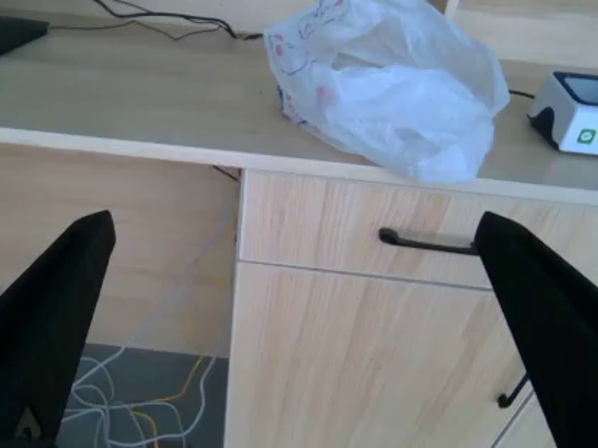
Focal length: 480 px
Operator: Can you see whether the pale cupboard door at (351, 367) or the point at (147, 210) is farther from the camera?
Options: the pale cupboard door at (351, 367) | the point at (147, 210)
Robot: the point at (147, 210)
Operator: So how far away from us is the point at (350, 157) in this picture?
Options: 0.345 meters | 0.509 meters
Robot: 0.509 meters
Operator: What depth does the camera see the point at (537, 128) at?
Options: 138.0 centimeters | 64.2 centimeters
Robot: 64.2 centimeters
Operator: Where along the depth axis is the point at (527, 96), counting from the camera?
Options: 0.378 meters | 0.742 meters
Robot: 0.742 meters
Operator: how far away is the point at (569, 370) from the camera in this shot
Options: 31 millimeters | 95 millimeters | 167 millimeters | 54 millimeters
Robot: 95 millimeters
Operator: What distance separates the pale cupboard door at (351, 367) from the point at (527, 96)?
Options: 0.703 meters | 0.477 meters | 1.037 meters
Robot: 0.477 meters
